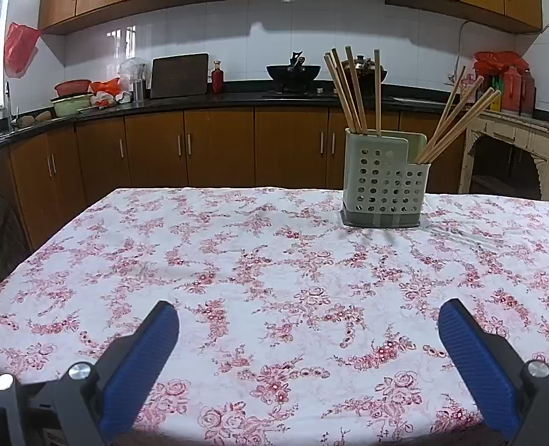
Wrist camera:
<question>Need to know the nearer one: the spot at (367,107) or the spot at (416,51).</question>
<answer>The spot at (367,107) is the nearer one.</answer>
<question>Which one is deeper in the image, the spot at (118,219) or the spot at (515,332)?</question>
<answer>The spot at (118,219).</answer>
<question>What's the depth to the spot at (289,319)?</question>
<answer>Its depth is about 11.9 in.</answer>
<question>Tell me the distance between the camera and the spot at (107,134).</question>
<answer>Roughly 64.9 in.</answer>
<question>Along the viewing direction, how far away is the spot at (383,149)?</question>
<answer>Somewhere near 17.0 in.</answer>
